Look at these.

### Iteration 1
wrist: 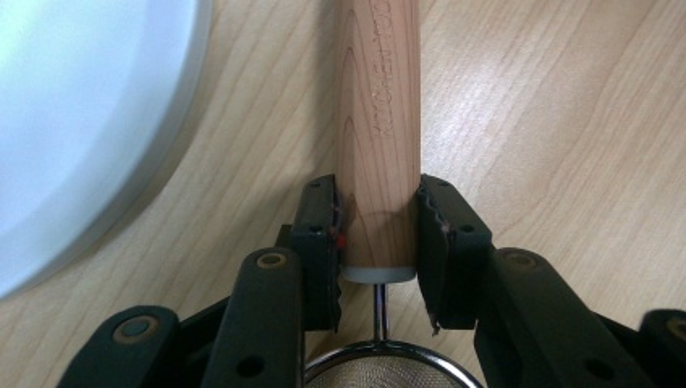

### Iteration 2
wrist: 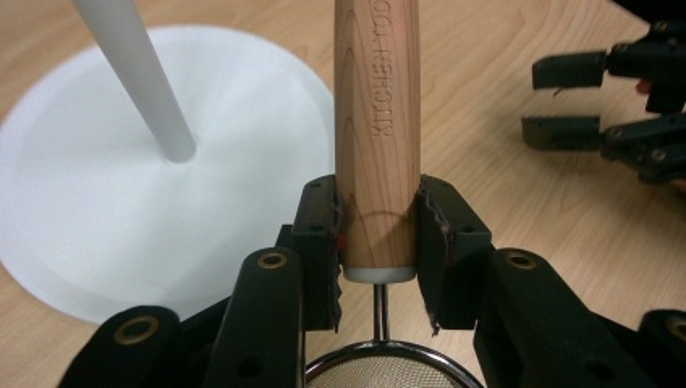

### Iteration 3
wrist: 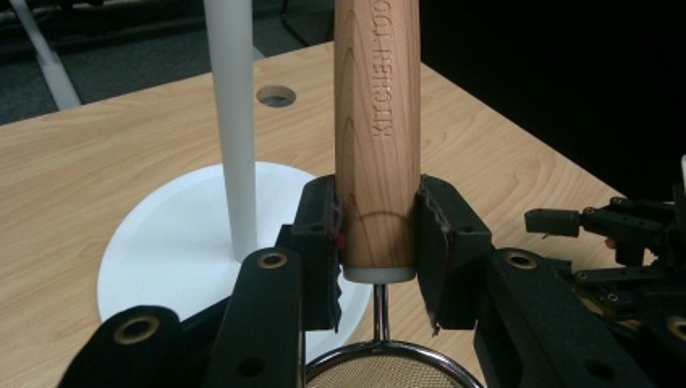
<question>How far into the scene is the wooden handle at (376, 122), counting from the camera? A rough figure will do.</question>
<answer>The depth is 10 centimetres.</answer>
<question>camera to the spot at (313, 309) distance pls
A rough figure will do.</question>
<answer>I'd estimate 8 centimetres.</answer>
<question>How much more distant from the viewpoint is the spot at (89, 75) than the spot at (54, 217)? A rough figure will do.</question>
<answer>The gap is 101 centimetres.</answer>
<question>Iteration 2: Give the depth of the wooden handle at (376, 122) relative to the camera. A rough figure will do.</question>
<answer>Roughly 10 centimetres.</answer>
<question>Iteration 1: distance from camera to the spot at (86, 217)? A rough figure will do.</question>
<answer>Depth: 9 centimetres.</answer>
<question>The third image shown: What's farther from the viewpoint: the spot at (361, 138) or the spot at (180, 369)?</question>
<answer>The spot at (361, 138) is the more distant one.</answer>
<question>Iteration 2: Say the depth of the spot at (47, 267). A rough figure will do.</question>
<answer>18 centimetres, roughly.</answer>
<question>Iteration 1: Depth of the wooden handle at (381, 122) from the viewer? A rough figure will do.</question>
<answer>Roughly 8 centimetres.</answer>
